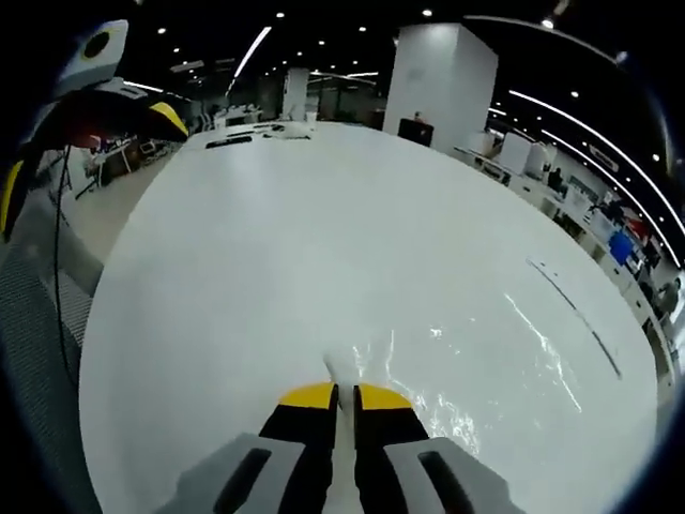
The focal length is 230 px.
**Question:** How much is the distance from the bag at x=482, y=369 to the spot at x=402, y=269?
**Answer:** 12.1 cm.

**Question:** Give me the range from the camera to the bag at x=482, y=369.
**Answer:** 14.0 cm.

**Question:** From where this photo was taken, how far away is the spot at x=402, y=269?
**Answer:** 21.7 cm.

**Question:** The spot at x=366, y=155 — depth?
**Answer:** 58.2 cm.

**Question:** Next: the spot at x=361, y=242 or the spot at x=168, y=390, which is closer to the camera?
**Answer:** The spot at x=168, y=390.

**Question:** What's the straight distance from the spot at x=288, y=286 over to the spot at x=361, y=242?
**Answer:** 9.9 cm.

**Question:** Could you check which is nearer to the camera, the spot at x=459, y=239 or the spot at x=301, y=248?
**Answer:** The spot at x=301, y=248.

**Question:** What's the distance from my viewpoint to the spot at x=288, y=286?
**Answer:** 18.1 cm.

